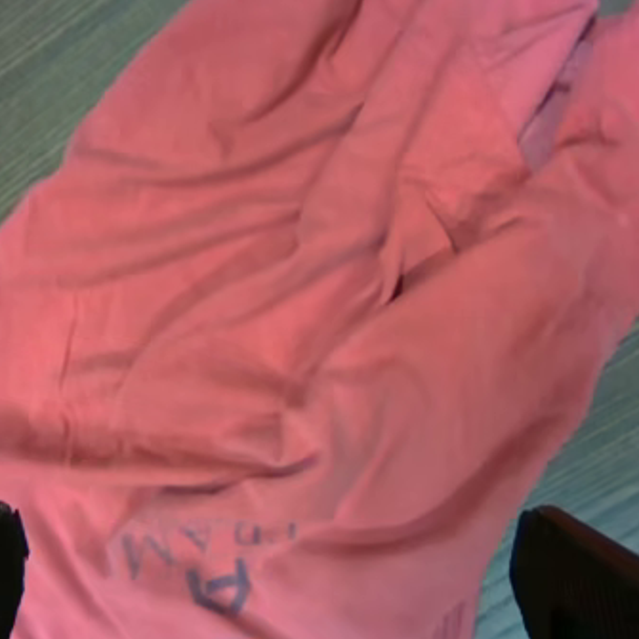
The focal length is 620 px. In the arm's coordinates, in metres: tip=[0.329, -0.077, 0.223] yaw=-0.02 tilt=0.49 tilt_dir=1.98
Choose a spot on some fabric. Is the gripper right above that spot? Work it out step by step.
Fabric: at (254, 359)
Where the gripper would land: (363, 390)
Gap right in the image ≈ -0.060 m
Gap up in the image ≈ 0.013 m
Image right, in the arm's axes = (cos(yaw), sin(yaw)) = (cos(-0.02), sin(-0.02)) = (1.000, -0.020)
Image up, in the arm's axes = (-sin(yaw), cos(yaw)) = (0.020, 1.000)
Move = gap right × image right + gap up × image up = -0.060 × (1.000, -0.020) + 0.013 × (0.020, 1.000) = (-0.060, 0.014) m
Target = tip + move = (0.329, -0.077) + (-0.060, 0.014) = (0.269, -0.063) m
Length of the move = √((-0.060)² + 0.014²) = 0.062 m
Lined up (within 0.02 m)? 0.062 ≥ 0.02, so no
